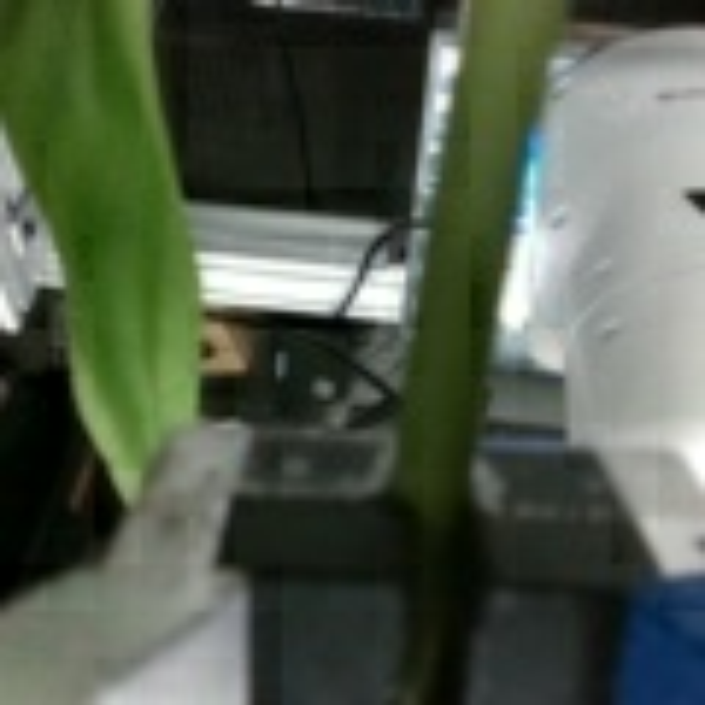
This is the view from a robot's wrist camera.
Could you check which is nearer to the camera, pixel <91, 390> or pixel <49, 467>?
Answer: Pixel <91, 390>.
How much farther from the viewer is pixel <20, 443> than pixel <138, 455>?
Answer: 1011mm.
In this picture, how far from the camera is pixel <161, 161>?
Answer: 87mm.
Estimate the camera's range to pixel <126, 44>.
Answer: 84mm.
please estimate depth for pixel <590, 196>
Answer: 399mm.
